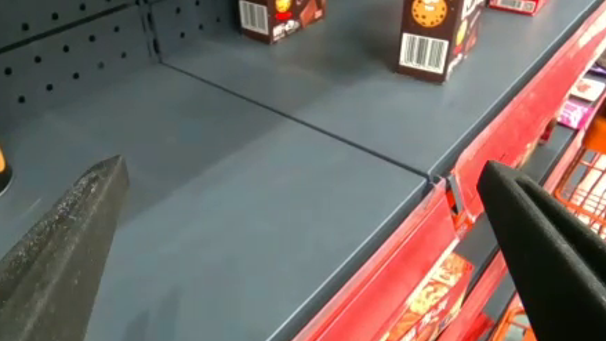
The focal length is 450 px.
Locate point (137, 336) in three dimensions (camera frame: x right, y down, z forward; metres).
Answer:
(-0.079, 0.079, 0.208)

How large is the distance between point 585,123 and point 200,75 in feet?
1.660

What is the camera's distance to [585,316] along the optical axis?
0.084m

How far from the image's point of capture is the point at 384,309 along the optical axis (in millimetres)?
258

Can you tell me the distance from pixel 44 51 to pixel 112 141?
98mm

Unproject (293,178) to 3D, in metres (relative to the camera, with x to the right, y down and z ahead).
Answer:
(-0.006, 0.006, 0.302)

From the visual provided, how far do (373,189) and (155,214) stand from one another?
13.8 cm

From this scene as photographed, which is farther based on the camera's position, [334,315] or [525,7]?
[525,7]

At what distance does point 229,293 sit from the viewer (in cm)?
22.7

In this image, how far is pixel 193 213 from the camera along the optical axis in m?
0.275

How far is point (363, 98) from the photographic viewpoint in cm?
38.5

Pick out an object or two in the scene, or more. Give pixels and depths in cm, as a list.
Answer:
- brown boxes (442, 7): 36.6 cm

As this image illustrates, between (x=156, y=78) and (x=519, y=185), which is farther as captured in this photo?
(x=156, y=78)

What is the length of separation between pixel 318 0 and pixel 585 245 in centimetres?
45.3

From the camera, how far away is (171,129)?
0.351 m

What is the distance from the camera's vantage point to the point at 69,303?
0.277 feet

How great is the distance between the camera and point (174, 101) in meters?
0.383

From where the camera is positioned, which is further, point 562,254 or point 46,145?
point 46,145
